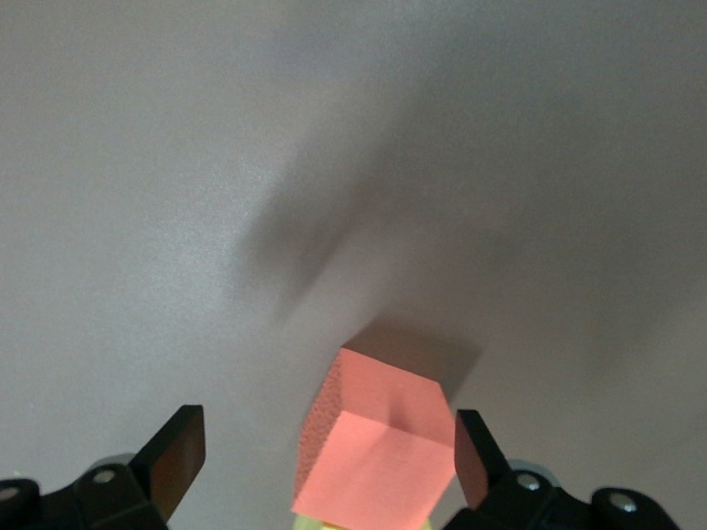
Measured from the fingertips, the orange block at x=377, y=436 is 32 millimeters away.
